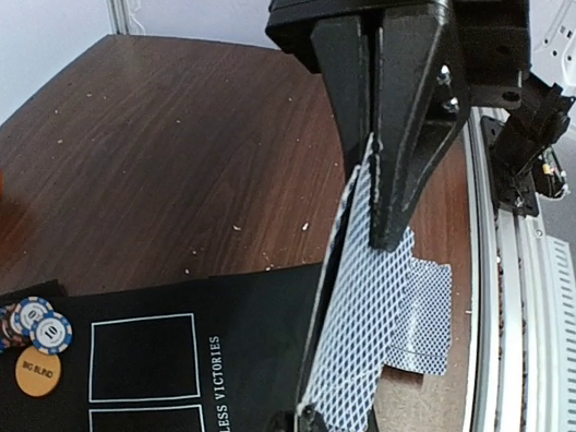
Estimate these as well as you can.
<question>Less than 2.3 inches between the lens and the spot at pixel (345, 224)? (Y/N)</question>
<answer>N</answer>
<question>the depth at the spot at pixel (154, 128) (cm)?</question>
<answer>~45.6 centimeters</answer>
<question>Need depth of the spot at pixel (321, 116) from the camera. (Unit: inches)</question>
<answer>~19.2 inches</answer>
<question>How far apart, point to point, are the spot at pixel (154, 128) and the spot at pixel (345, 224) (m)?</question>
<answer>~0.417 meters</answer>
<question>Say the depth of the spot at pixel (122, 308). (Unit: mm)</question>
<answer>~294 millimeters</answer>
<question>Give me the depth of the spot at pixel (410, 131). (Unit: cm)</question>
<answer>~10.6 centimeters</answer>
